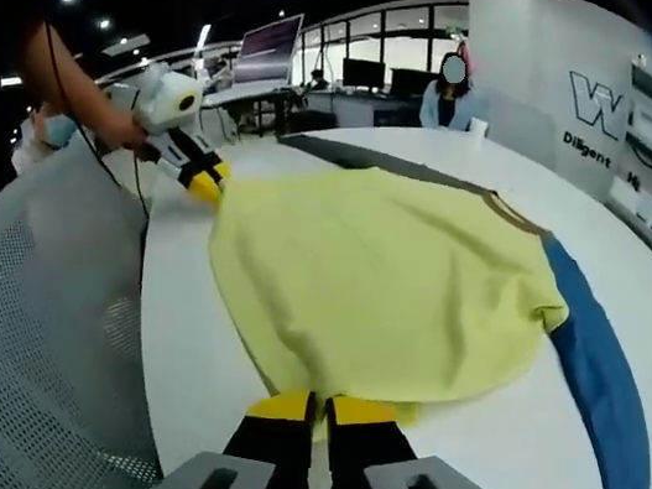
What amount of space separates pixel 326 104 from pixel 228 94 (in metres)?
2.12

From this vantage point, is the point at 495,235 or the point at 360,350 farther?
the point at 495,235

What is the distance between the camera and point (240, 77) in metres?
0.77

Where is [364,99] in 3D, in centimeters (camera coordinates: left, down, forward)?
(-33.8, -126.2, 200.7)

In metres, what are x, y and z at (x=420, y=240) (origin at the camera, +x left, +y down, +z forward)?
(-0.094, -0.005, 0.252)

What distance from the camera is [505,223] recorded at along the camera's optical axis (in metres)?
0.29

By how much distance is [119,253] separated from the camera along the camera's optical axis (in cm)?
21.2

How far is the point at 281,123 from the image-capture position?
84.8 centimetres

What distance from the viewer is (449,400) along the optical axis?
12.2 centimetres

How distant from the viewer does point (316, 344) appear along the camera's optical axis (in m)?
0.15

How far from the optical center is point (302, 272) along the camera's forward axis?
8.20 inches

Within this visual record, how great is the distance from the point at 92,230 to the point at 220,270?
0.15 meters

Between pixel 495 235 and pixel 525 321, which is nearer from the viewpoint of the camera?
pixel 525 321

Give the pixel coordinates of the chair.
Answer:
[22,346]

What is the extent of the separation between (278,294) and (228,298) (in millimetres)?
40

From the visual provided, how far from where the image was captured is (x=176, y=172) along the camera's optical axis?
0.863 feet

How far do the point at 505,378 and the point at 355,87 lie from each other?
3074 millimetres

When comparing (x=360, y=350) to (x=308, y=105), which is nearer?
(x=360, y=350)
